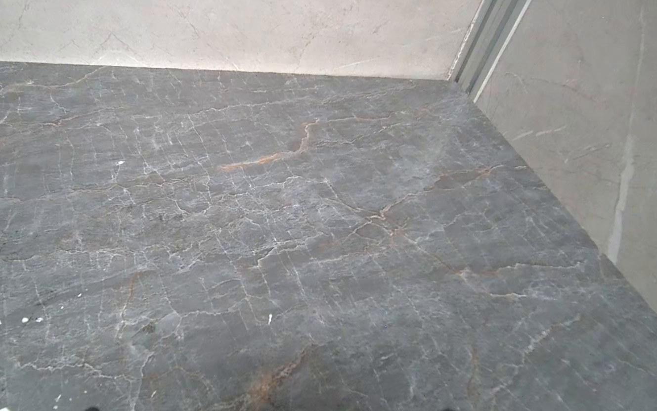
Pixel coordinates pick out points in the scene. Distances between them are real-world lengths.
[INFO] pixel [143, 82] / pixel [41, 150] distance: 13.0 cm
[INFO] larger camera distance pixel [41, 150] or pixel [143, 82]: pixel [143, 82]
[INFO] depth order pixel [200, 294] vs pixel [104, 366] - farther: pixel [200, 294]
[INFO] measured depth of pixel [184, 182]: 25.4 cm
